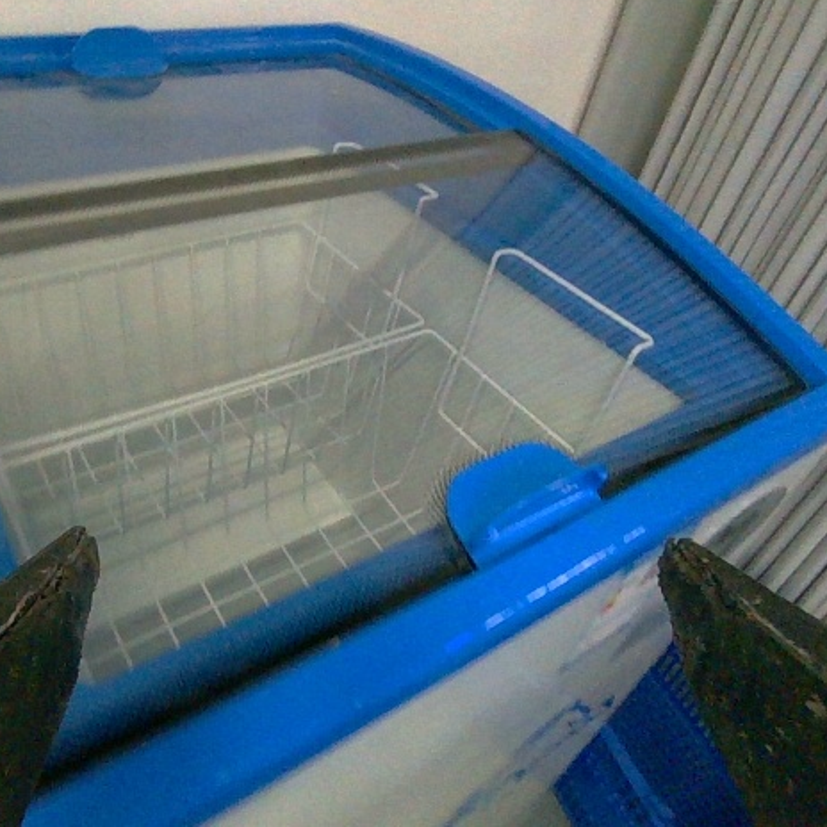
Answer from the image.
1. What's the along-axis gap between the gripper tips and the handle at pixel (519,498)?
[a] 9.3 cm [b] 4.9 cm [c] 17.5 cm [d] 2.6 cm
c
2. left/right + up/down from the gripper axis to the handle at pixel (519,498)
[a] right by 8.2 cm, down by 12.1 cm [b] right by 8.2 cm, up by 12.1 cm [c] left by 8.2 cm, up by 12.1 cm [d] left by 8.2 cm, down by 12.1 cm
a
